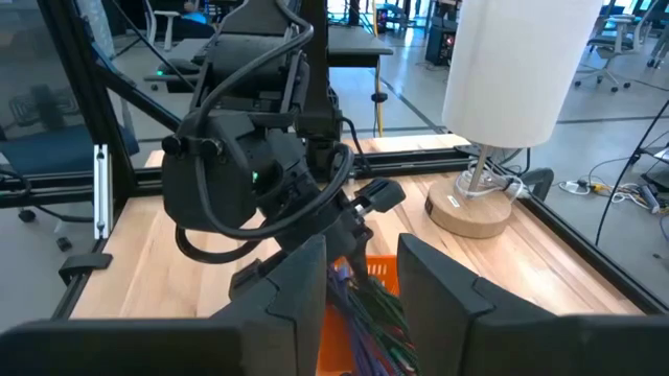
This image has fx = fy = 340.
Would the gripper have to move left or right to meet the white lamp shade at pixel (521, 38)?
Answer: To reach the white lamp shade at pixel (521, 38), the hand has to go right.
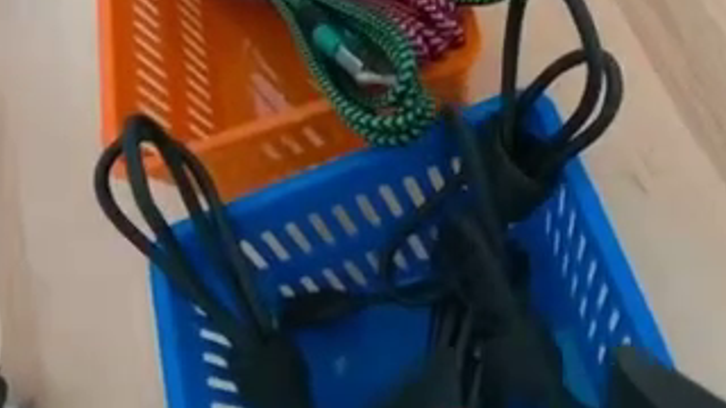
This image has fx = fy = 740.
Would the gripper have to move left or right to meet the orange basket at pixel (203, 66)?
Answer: To reach the orange basket at pixel (203, 66), the hand has to go left.
